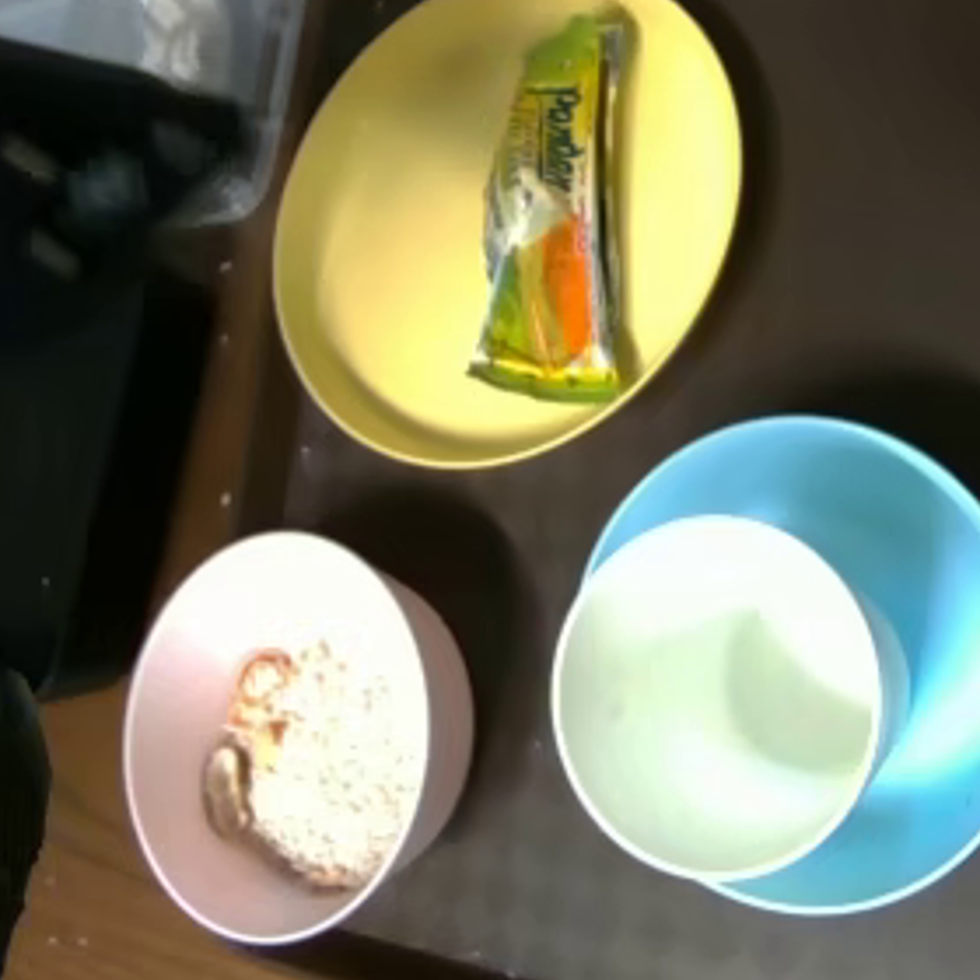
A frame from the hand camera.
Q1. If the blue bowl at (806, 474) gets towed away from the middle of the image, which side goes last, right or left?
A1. Left.

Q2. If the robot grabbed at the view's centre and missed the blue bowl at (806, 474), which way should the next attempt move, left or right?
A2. Right.

